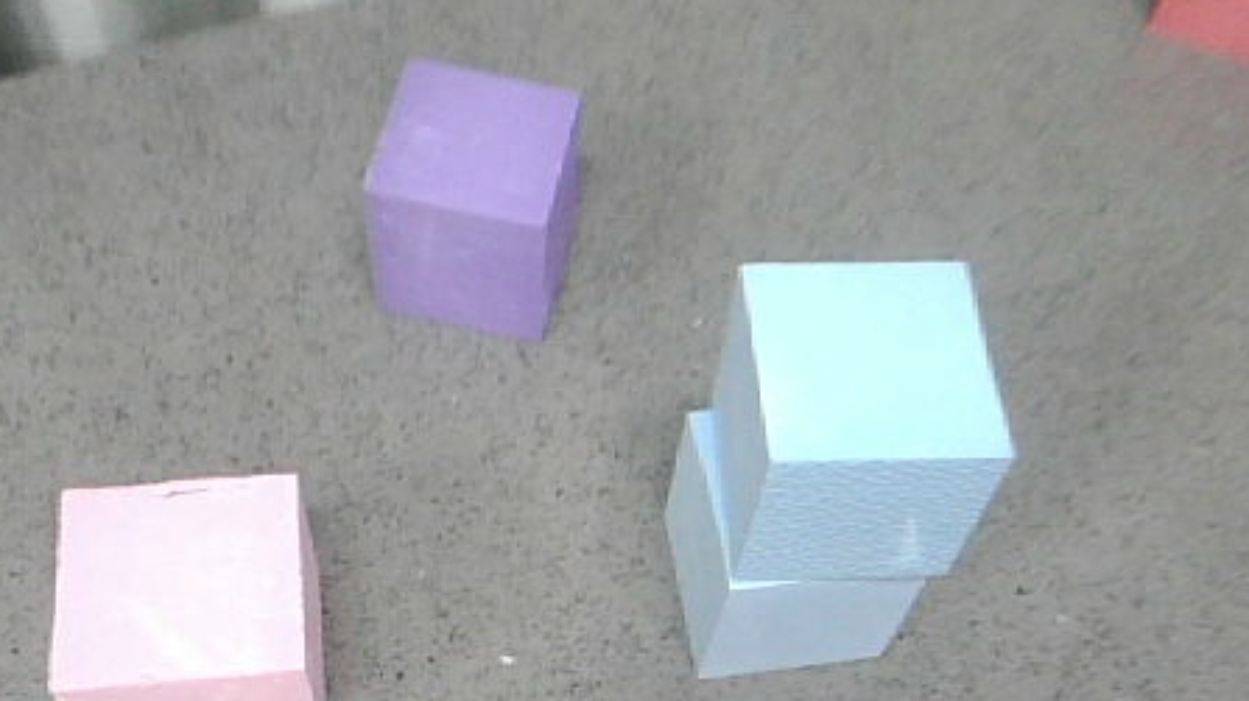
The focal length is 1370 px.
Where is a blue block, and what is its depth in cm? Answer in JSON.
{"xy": [864, 431], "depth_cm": 32.5}
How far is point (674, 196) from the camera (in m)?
0.523
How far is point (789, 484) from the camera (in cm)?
32.7
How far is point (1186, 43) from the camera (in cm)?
58.8
